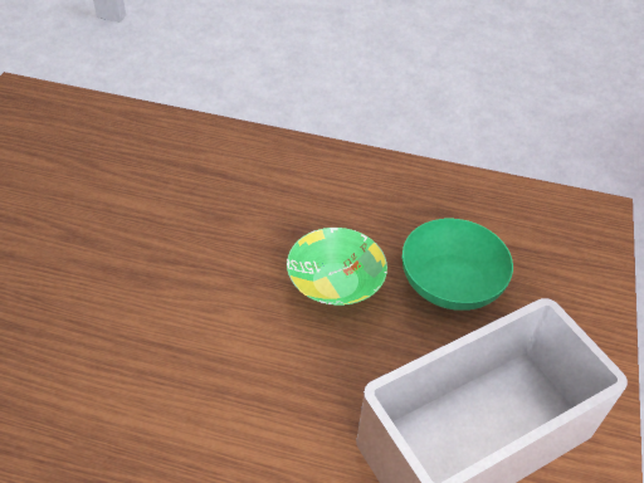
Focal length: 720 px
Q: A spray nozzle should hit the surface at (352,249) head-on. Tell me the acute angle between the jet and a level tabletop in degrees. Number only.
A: 46
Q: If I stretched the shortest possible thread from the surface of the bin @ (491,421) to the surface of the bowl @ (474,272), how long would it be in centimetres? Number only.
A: 4.2
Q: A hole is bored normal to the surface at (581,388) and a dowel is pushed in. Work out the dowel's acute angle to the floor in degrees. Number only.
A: 0
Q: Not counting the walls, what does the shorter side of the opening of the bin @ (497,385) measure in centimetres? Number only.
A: 8.2
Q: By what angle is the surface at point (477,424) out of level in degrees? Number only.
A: 0
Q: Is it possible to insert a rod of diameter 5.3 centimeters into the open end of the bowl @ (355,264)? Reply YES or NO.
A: YES
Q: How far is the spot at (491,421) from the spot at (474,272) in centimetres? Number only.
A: 16.2
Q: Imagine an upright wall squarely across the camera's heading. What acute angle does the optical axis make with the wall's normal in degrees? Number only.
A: 49
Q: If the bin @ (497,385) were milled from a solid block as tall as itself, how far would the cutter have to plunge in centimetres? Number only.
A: 7.3
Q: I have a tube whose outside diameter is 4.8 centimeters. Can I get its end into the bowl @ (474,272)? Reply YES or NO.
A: YES
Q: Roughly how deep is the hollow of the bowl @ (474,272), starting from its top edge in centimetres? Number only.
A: 3.0
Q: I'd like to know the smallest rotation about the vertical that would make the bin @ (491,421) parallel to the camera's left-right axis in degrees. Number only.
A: 29
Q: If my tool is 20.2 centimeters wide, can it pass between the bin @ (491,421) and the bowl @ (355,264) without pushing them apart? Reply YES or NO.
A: NO
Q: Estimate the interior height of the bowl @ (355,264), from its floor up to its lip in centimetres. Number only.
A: 2.4
